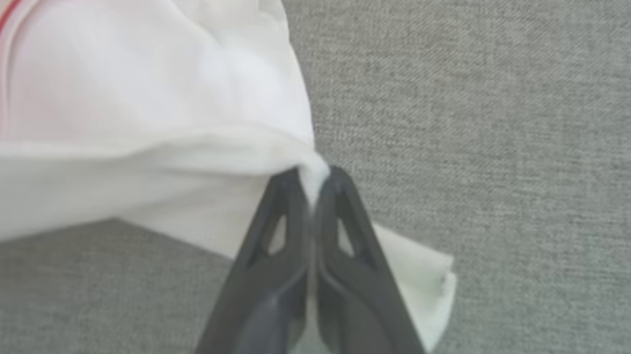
Query: Is the spot at (560, 242) less than 3.3 inches away from where the picture was taken?
1: No 2: Yes
Result: 1
Query: What's the depth to the spot at (445, 80)?
1: 5.9 inches 2: 23.3 inches 3: 11.7 inches
Result: 1
Query: In the actual world, the spot at (560, 242) is how far from the spot at (190, 80)?
1: 6.3 inches 2: 3.8 inches 3: 2.3 inches 4: 10.5 inches
Result: 2
Query: Taking 8 inches as the threshold, is the spot at (497, 197) beyond it from the camera?
1: Yes 2: No
Result: 2
Query: I want to know how far the spot at (261, 156) is from the camera.
1: 2.3 inches 2: 8.1 inches 3: 4.3 inches
Result: 3
Query: what depth is the spot at (190, 80) at
1: 5.3 inches 2: 2.8 inches 3: 1.5 inches
Result: 1
Query: Tell me the distance between the camera and the spot at (528, 177).
1: 5.7 inches 2: 11.7 inches
Result: 1
Query: What distance separates the spot at (133, 307) from the camera?
1: 9.2 inches 2: 3.2 inches 3: 5.5 inches
Result: 3
